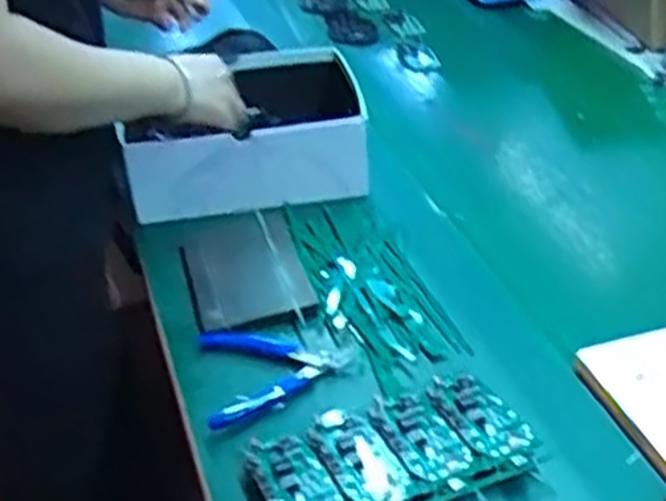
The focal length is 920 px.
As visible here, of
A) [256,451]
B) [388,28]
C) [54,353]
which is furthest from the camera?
[388,28]

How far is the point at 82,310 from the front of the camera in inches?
44.73

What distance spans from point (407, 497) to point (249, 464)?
0.377 ft

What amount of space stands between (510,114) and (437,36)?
233 mm

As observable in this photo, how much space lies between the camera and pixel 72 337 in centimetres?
115.0

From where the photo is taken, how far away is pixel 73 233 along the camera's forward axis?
1.046 meters

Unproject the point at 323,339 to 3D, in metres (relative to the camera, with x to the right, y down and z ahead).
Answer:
(-0.008, 0.076, 0.775)

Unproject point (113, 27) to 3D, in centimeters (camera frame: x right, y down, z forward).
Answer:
(-24.4, -24.8, 103.7)

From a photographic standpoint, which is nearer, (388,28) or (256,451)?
(256,451)

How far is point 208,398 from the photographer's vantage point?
0.724 meters

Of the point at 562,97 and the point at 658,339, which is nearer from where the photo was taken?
the point at 658,339

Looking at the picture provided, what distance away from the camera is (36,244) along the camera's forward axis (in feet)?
3.433

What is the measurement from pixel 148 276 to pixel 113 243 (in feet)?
0.542

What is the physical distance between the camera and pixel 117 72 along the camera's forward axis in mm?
755

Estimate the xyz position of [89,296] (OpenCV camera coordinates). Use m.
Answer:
(-0.297, 0.056, 1.128)

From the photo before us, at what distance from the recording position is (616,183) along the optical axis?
129.2cm

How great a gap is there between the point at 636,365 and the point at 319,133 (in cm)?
38.5

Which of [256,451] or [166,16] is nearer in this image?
[256,451]

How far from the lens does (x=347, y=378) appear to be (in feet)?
2.406

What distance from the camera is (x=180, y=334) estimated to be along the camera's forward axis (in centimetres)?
79.7

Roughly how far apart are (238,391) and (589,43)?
3.455 ft

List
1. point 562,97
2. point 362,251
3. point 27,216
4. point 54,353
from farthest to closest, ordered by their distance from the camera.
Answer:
point 562,97, point 54,353, point 27,216, point 362,251

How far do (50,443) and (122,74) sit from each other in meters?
0.573
